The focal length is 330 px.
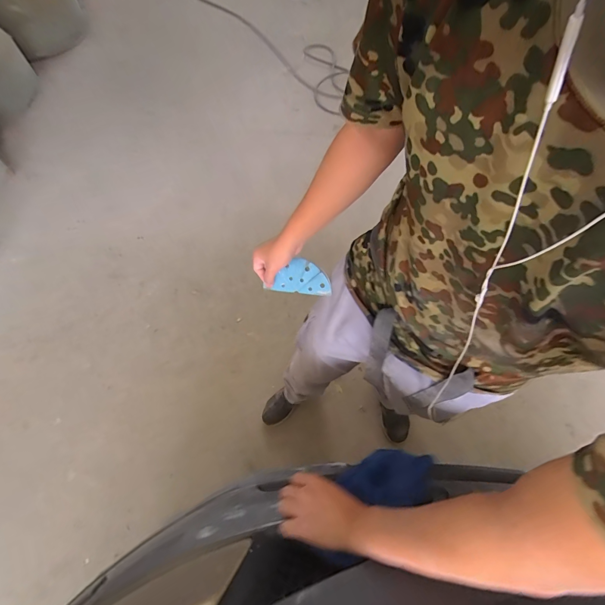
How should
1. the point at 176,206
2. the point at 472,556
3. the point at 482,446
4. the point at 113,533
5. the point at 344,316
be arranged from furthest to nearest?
the point at 176,206 > the point at 482,446 > the point at 113,533 > the point at 344,316 > the point at 472,556

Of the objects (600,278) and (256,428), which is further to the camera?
(256,428)

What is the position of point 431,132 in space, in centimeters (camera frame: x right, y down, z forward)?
(10.6, -13.9, 27.2)

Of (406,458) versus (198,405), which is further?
(198,405)

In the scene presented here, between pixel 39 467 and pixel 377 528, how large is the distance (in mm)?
1394

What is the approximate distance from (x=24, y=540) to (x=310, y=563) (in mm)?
1270

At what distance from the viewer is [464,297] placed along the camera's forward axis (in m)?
0.340

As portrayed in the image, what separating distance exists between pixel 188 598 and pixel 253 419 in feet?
2.668

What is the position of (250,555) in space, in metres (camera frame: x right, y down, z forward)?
(-0.075, 0.360, 0.472)

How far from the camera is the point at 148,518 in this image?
1.118 m

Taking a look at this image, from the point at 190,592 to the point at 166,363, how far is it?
100.7 centimetres

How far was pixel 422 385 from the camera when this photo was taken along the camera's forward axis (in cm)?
58.4

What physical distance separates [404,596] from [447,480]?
0.877 feet

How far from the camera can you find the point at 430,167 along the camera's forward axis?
0.287 metres

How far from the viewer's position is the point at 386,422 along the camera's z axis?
1.234m

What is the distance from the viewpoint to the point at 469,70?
22.4cm

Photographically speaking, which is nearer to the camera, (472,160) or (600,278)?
(600,278)

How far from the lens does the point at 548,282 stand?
241 mm

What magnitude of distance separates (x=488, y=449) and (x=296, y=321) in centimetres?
86.8

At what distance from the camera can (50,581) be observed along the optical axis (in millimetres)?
1080

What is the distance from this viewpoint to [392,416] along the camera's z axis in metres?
1.243

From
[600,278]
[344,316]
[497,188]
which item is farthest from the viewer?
[344,316]

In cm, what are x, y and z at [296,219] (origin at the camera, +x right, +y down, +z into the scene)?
(-1.1, -14.6, 58.2)
